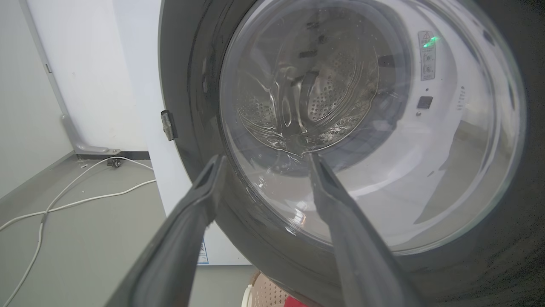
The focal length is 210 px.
What depth would a depth sensor at the camera report for the point at 48,241?
About 0.642 m.
Give me the depth of the point at 152,187.
Its depth is about 0.889 m.
Give me the direct distance from the point at 83,112 to the point at 104,65.
I get 0.272 m.
Not the pixel distance, the real one: how far is the point at 390,19 from the point at 48,241?
Approximately 1.095 m.
How far off is the point at 301,20 from whoever took this picture?
The camera is 0.320 m from the point at 301,20.
